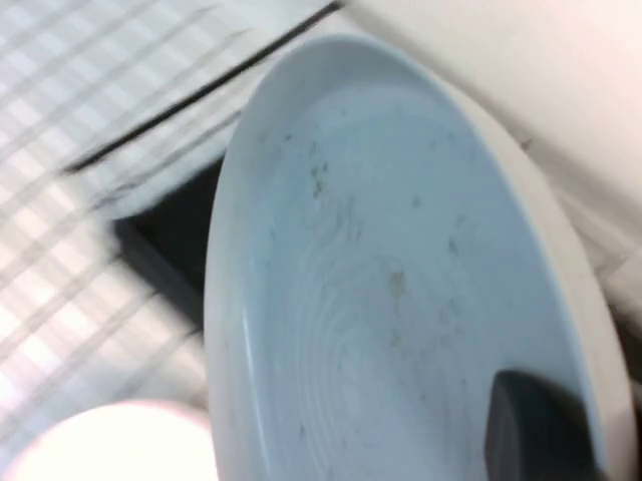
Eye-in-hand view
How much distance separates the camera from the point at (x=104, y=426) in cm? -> About 43.7cm
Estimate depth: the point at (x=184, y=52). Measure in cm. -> About 59.5cm
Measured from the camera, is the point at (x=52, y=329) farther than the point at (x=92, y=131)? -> No
